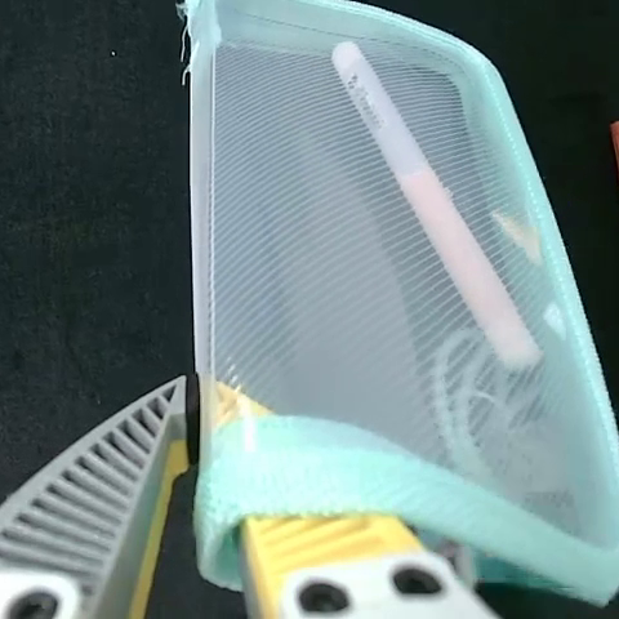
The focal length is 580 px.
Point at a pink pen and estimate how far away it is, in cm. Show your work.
Pixel: (444, 234)
Opposite edges: (336, 47), (527, 367)
Span in the image = √((527 - 336)² + (367 - 47)²) = 373 px
Real span ≈ 12.2 cm
Depth = focal length · real span / span in the image = 580 · 12.2 / 373 = 19.0 cm
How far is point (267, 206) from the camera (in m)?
0.18
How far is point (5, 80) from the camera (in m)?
0.24
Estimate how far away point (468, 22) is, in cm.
24.1
